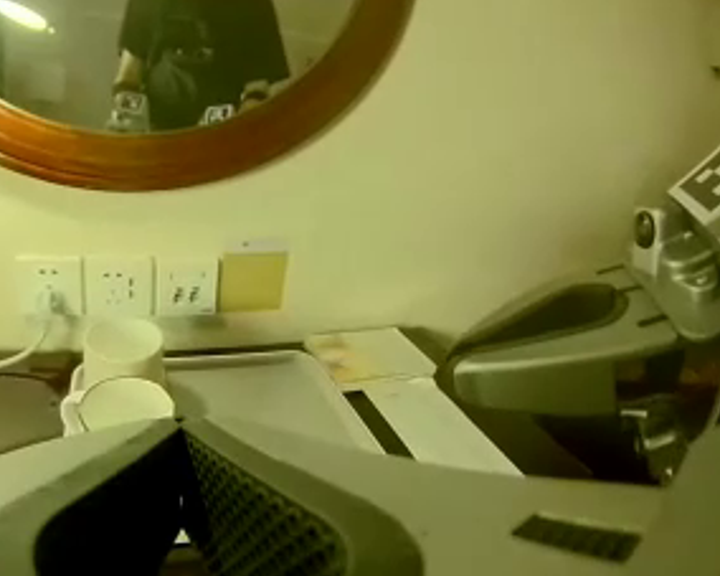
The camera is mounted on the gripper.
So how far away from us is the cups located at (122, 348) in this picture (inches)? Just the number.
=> 12.6
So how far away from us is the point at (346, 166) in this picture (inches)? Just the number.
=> 22.2
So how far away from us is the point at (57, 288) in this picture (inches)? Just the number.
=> 15.3
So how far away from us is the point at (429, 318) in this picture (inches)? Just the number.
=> 31.4
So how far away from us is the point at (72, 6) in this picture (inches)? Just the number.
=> 10.5
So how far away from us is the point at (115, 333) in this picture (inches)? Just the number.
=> 13.2
